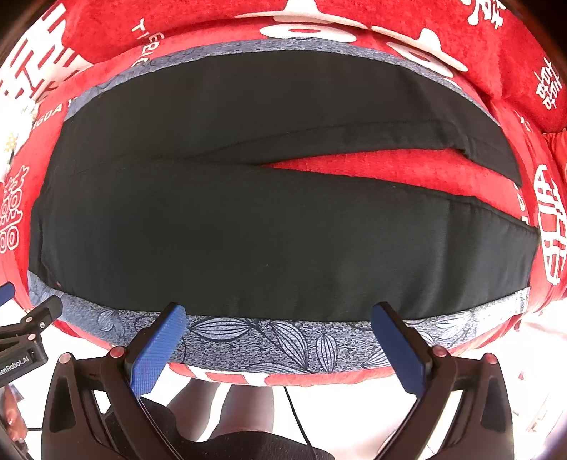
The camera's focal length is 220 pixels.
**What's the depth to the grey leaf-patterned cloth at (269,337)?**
171 millimeters.

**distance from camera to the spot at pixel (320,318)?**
The spot at pixel (320,318) sits about 171 millimeters away.

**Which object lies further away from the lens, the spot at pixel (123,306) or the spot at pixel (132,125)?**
The spot at pixel (132,125) is further.

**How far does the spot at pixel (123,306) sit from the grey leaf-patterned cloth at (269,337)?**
Around 144 millimeters.

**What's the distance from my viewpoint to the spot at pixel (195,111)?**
Its depth is about 189 millimeters.

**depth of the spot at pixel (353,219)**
The camera is 166 millimeters from the spot at pixel (353,219).

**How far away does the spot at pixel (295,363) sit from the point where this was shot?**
Its depth is about 172 millimeters.

